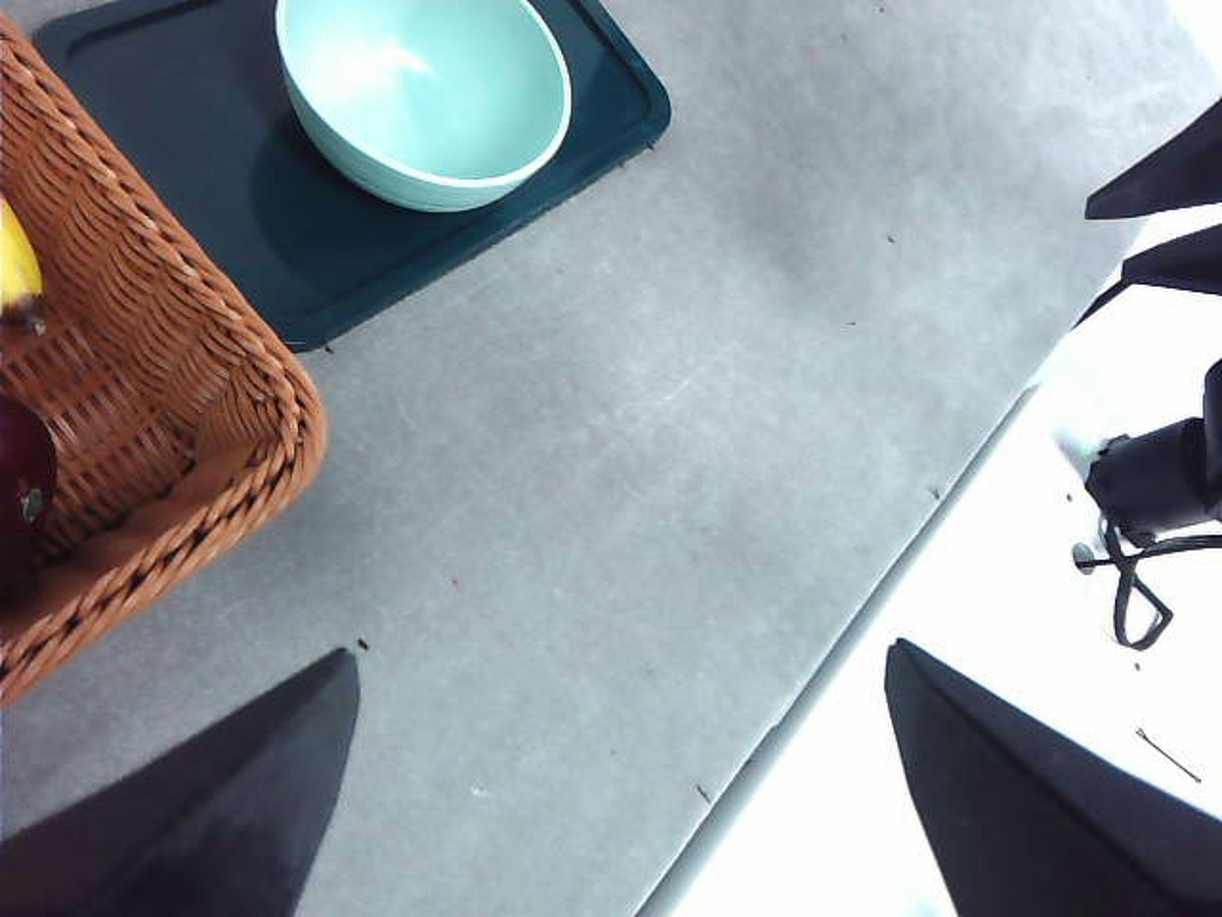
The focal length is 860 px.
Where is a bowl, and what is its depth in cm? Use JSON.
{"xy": [434, 100], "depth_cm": 41.8}
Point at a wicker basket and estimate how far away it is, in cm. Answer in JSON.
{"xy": [184, 419], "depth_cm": 31.8}
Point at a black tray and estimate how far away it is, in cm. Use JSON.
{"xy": [180, 81], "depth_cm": 36.7}
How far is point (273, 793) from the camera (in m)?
0.097
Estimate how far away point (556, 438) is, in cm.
39.6
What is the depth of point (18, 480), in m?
0.265
